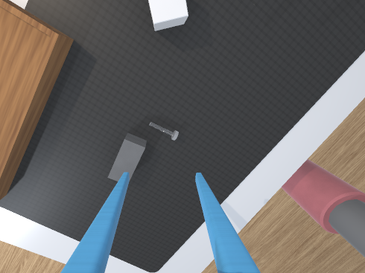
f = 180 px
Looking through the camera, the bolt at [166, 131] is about 25.2 cm away.
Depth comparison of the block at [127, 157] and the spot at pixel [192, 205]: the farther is the spot at pixel [192, 205].
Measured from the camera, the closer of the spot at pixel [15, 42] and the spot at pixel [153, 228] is the spot at pixel [15, 42].
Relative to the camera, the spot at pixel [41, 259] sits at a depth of 117.5 cm.
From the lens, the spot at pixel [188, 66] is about 23.1 cm away.
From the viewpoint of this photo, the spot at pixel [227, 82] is 24.7 cm away.
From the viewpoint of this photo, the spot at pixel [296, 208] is 126.2 cm away.
